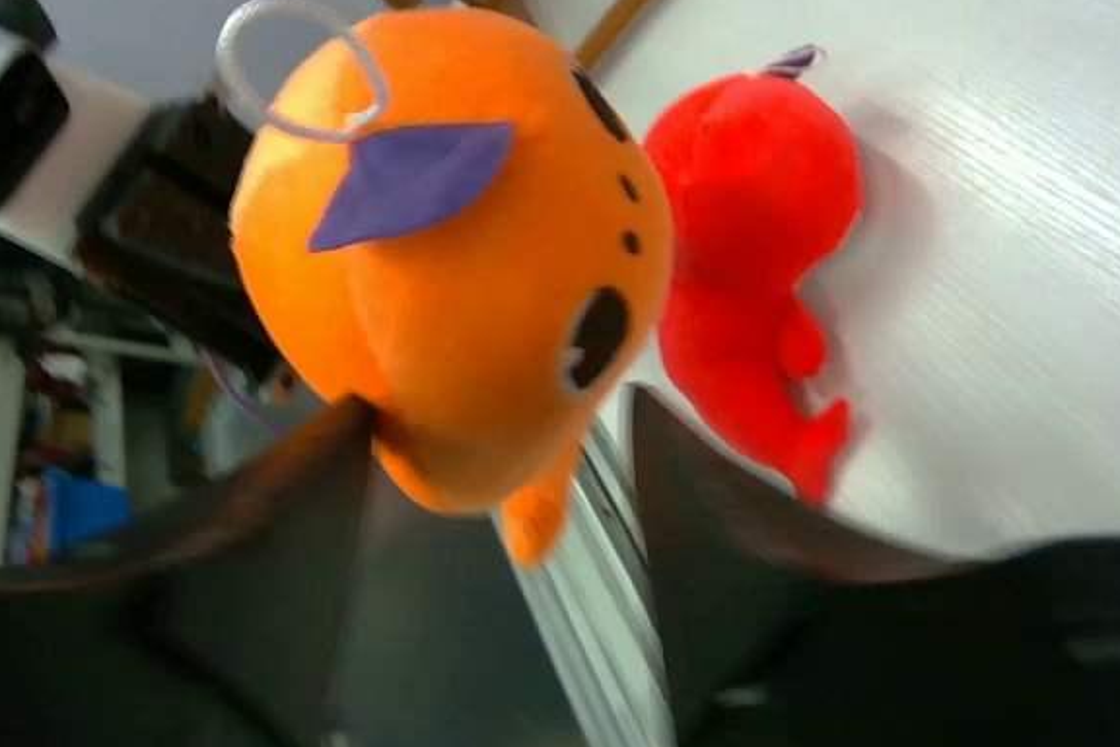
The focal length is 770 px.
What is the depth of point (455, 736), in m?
0.563
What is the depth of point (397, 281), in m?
0.140
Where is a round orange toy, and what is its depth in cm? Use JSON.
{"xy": [459, 265], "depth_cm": 14.0}
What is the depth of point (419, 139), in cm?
14.3
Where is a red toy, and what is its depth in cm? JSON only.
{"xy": [753, 154], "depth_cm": 35.3}
